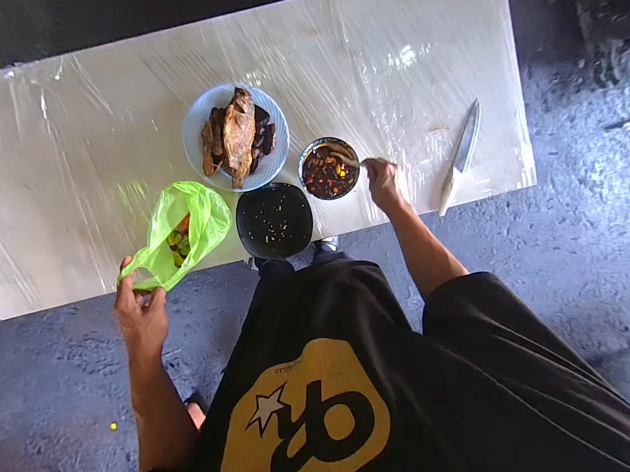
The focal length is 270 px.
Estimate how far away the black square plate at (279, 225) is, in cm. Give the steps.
Opposite edges: (235, 221), (313, 221)
Real size parallel to the image plane ≈ 20.4 cm
Size in pixels = 313 - 235 = 78 px
Distance from the camera = focal length × real size / size in pixels = 270 × 20.4 / 78 = 70.6 cm
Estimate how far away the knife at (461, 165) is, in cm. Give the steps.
Opposite edges: (479, 100), (440, 216)
Real size parallel to the image plane ≈ 32.5 cm
Size in pixels = √((479 - 440)² + (216 - 100)²) = 122 px
Distance from the camera = focal length × real size / size in pixels = 270 × 32.5 / 122 = 71.9 cm
